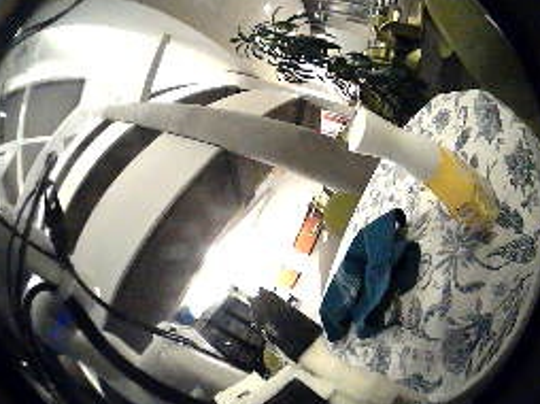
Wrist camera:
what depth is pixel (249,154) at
about 2.04 metres
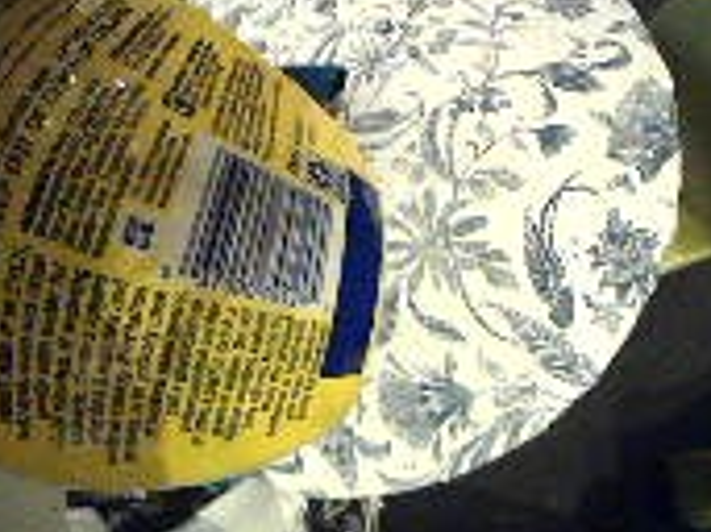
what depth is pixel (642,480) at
about 0.71 metres
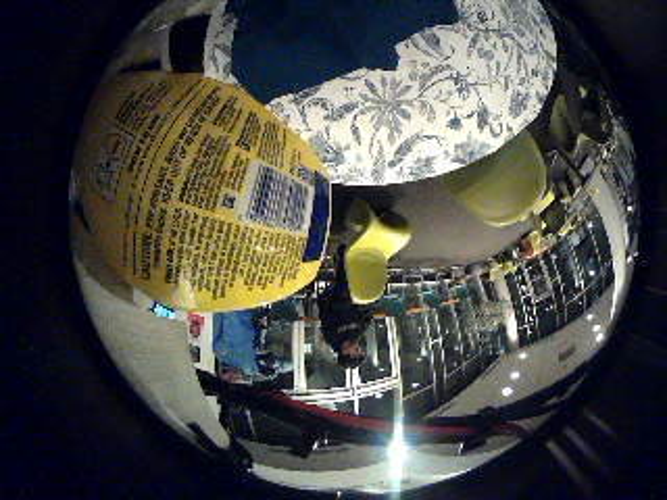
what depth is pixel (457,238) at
about 2.37 metres
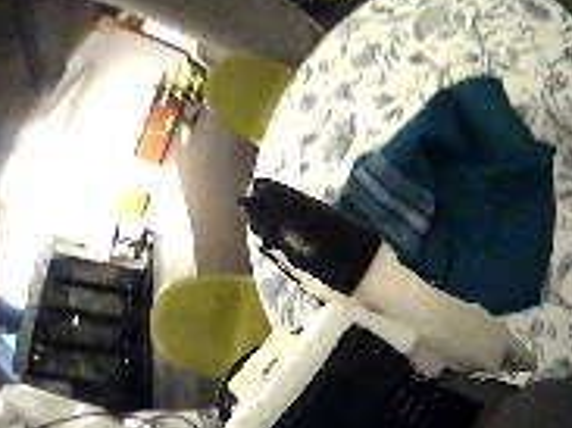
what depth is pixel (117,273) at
about 3.14 metres
